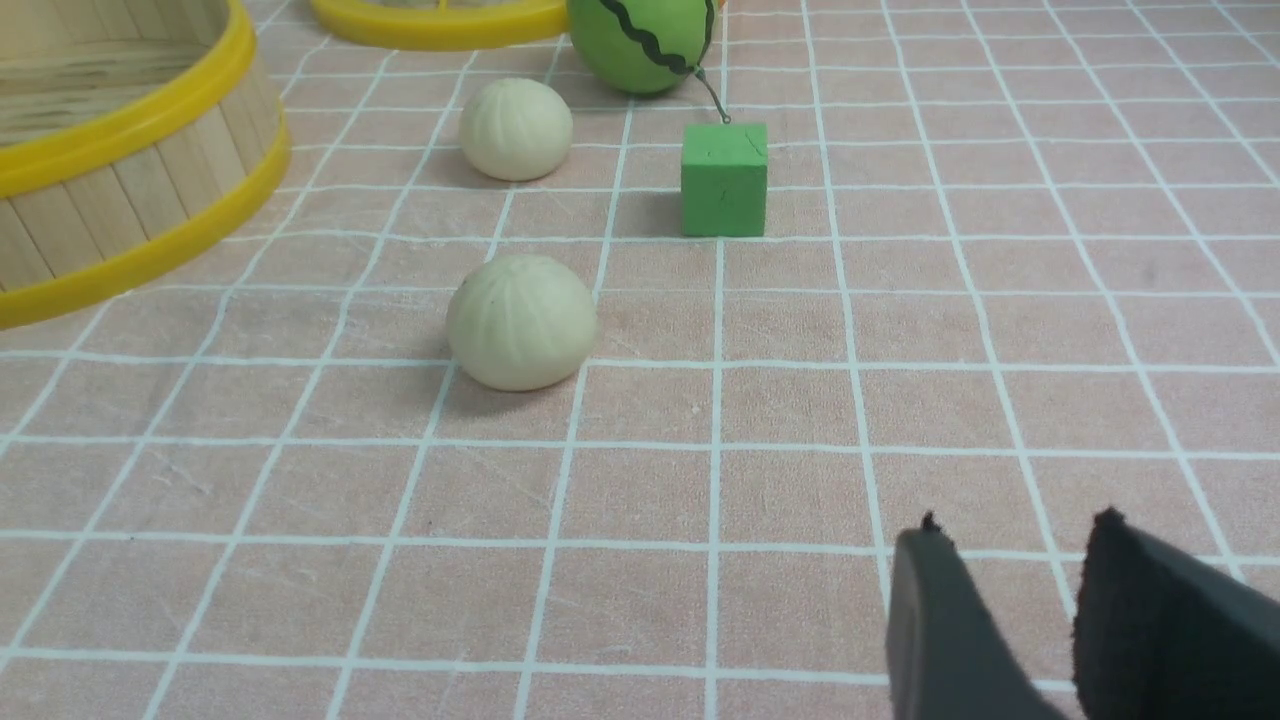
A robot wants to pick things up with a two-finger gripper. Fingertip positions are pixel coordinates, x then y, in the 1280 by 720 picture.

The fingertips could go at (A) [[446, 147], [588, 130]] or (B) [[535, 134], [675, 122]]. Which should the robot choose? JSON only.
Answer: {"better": "A", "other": "finger_hits_object"}

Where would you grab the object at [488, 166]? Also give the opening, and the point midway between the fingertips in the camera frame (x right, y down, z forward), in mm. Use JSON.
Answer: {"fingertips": [[456, 174], [583, 121]], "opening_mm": 75, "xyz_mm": [-67, -113, 447]}

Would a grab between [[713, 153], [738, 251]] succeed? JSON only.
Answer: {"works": true}

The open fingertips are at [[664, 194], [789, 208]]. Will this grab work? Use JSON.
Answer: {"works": true}

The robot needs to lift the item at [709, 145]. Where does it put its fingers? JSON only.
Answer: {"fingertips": [[660, 197], [790, 198]]}

